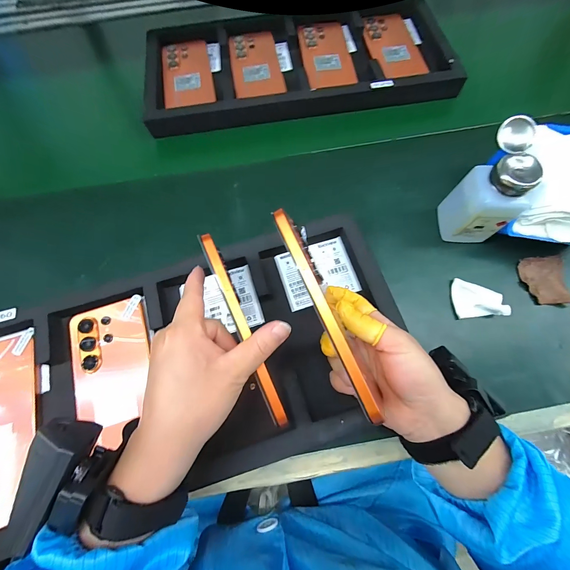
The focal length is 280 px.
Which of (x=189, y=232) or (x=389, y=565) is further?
(x=189, y=232)

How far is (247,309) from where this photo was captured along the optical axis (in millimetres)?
314

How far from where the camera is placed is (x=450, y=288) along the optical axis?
33.0cm

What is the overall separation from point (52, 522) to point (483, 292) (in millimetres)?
415

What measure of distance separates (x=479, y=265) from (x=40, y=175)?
203.9 cm

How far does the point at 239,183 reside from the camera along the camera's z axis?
1.267ft

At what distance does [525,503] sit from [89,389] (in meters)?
0.383

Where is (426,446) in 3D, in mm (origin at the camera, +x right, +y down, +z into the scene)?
(111, 127, 221)

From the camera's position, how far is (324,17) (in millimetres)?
508

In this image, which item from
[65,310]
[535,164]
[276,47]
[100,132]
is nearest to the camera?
[535,164]

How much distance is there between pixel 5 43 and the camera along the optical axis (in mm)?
1051

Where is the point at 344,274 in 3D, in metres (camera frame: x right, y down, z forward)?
(0.069, -0.012, 0.325)

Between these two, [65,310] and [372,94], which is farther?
[372,94]

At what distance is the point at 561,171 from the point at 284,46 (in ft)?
1.541

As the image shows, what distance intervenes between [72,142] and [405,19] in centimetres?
167.1

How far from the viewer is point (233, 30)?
490 millimetres

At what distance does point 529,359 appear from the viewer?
29.7 cm

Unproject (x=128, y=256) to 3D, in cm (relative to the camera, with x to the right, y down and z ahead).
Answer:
(-20.6, -3.7, 37.1)

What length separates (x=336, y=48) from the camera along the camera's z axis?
475mm

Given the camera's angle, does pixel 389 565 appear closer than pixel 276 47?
Yes

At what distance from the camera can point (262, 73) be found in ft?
1.500

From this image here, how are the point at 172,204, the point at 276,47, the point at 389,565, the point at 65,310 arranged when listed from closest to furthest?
the point at 389,565
the point at 65,310
the point at 172,204
the point at 276,47

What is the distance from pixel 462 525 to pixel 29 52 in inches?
69.37
